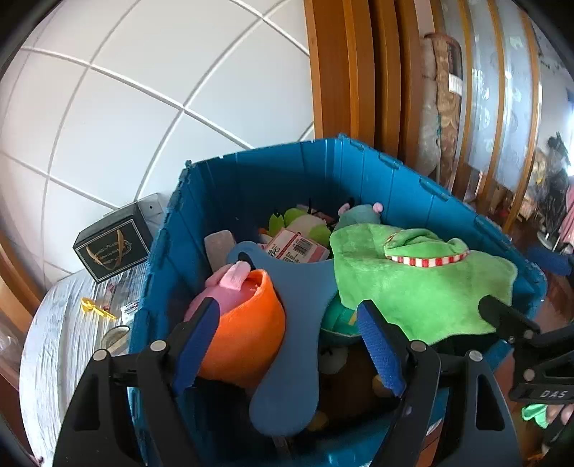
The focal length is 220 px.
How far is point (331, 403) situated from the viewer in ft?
0.567

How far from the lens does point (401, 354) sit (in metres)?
0.065

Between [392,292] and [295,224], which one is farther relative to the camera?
[295,224]

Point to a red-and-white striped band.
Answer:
[426, 262]

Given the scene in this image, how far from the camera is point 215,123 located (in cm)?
60.5

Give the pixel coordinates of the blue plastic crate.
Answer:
(250, 179)

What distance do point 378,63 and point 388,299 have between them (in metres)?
0.786

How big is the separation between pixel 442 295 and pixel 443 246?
48 millimetres

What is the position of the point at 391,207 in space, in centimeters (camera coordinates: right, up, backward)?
(18.9, 6.2, -36.5)

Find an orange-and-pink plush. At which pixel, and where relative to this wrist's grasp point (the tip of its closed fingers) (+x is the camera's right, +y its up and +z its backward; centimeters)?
(247, 323), offset (-2.9, -2.6, -2.5)

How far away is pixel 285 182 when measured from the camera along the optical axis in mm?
541

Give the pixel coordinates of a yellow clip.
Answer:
[94, 309]

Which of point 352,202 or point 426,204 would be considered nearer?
point 426,204

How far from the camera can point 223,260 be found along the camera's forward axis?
1.135 feet

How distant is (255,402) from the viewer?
0.456 feet

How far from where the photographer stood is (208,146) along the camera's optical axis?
0.638m

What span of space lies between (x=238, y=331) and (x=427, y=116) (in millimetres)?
1046

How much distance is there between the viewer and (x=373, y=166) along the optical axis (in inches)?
15.47

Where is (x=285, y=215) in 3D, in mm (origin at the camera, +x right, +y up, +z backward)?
(-3, 58, -482)

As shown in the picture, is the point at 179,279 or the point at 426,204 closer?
the point at 179,279

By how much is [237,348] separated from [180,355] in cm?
9.5
